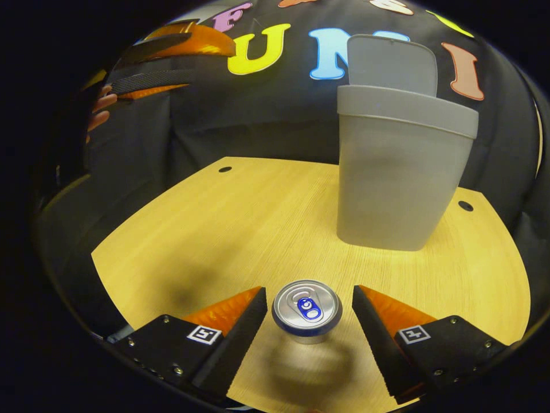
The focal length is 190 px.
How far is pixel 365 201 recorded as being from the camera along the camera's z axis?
23.3 centimetres

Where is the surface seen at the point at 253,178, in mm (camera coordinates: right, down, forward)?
(-69, -98, 563)

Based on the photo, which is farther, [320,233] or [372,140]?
[320,233]

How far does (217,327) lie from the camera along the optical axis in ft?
0.27

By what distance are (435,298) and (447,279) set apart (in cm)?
5.2

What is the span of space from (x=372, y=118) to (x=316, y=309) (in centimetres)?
22.0

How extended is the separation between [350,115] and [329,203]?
26.2cm

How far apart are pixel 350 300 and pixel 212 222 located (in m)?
0.34

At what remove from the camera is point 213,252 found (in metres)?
0.33

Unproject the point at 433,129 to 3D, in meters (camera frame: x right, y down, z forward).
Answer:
(0.169, -0.102, 0.128)

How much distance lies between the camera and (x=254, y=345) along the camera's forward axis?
0.568ft

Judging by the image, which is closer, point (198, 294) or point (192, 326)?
point (192, 326)

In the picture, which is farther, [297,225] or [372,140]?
[297,225]

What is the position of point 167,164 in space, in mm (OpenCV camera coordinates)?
(-592, -251, 843)

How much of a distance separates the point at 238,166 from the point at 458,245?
73.3 cm

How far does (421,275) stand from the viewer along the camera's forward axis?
20.3 cm

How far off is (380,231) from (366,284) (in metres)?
0.10

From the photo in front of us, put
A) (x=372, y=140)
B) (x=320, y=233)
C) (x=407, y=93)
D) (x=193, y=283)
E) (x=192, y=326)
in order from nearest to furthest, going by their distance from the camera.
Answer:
(x=192, y=326), (x=407, y=93), (x=372, y=140), (x=193, y=283), (x=320, y=233)

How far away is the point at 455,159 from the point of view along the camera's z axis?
0.437 ft

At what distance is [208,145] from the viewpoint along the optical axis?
0.80m

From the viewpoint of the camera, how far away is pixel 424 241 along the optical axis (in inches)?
9.08

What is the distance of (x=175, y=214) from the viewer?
462 millimetres

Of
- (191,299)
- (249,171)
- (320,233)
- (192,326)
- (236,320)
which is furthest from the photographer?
(249,171)
